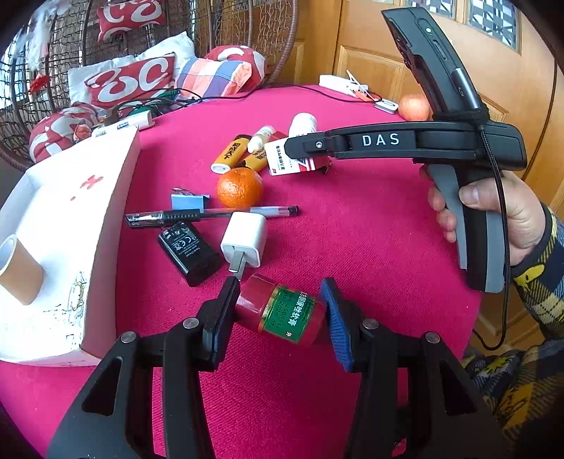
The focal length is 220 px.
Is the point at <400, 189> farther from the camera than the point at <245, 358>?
yes

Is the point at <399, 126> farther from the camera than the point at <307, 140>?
no

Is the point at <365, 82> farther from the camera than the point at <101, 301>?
yes

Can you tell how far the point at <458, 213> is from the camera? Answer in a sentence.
Looking through the camera, the point at <458, 213> is about 117 millimetres away.

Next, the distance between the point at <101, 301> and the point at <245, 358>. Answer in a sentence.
Measured in 3D, the distance from the point at <101, 301> to the point at <245, 358> is 98 millimetres.

